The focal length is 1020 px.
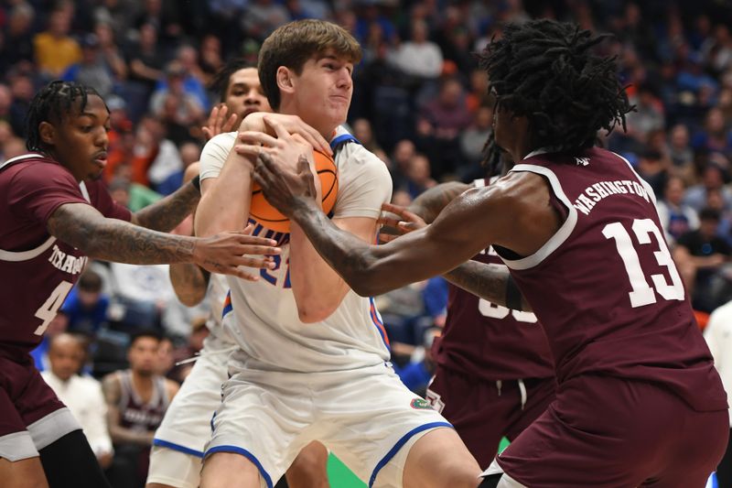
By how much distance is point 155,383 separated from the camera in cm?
905

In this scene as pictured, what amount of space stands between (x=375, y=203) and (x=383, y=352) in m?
0.69

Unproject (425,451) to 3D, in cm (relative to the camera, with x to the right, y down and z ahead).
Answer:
(23, 79, 392)

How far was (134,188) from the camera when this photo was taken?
11.8 metres

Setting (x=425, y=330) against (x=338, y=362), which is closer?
(x=338, y=362)

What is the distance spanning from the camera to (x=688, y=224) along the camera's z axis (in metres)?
14.1

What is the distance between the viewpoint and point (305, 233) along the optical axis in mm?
3754

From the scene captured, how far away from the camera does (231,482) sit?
381 centimetres

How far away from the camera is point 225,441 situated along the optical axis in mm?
3936

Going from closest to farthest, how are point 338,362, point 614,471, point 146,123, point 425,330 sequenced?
point 614,471 → point 338,362 → point 425,330 → point 146,123

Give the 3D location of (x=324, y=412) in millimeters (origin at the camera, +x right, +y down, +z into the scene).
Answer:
(-168, 679, 4133)

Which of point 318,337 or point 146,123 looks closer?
point 318,337

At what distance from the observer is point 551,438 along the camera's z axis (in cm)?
328

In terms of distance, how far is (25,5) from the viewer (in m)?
13.8

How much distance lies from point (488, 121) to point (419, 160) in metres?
1.83

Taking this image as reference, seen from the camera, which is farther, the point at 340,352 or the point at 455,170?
the point at 455,170

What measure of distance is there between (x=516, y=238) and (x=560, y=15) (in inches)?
691

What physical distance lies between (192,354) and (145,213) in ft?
14.3

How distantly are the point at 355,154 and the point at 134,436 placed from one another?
207 inches

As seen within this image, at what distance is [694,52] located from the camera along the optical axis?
20719 millimetres

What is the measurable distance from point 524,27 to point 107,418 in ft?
20.8

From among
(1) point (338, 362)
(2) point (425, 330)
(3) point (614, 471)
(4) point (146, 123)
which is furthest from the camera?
(4) point (146, 123)

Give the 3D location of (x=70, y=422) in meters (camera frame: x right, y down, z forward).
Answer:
(-1.34, 0.81, 4.64)
